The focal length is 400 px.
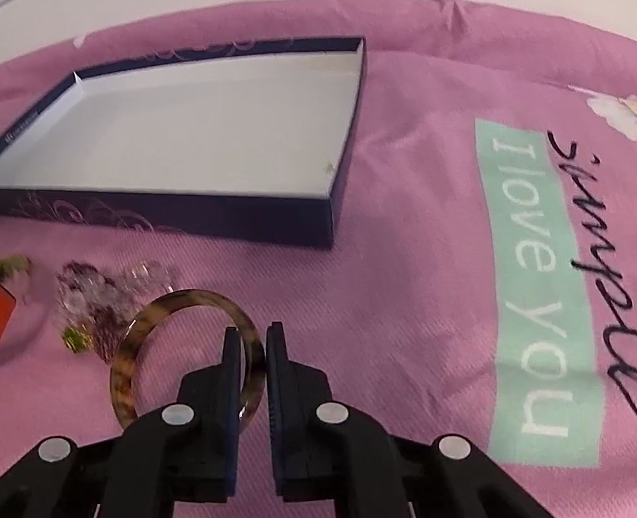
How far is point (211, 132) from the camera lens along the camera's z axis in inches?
9.93

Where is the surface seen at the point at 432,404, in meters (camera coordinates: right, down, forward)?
(0.042, 0.051, 0.130)

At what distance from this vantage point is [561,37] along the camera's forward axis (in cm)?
27.7

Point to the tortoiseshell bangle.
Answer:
(144, 330)

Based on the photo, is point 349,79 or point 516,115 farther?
point 349,79

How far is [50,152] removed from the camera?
270 mm

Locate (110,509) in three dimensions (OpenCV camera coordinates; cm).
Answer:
(-3.2, 4.2, 4.8)

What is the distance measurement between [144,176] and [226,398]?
191 millimetres

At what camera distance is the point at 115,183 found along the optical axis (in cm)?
22.9

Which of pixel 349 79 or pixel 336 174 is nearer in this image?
pixel 336 174

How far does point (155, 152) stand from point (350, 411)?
22.6 centimetres

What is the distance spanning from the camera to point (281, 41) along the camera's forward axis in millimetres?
280

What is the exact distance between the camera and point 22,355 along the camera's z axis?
151 millimetres

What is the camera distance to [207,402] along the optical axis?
83 mm

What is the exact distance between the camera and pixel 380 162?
0.217 m

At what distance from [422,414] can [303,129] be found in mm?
184

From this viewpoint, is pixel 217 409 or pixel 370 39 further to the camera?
pixel 370 39
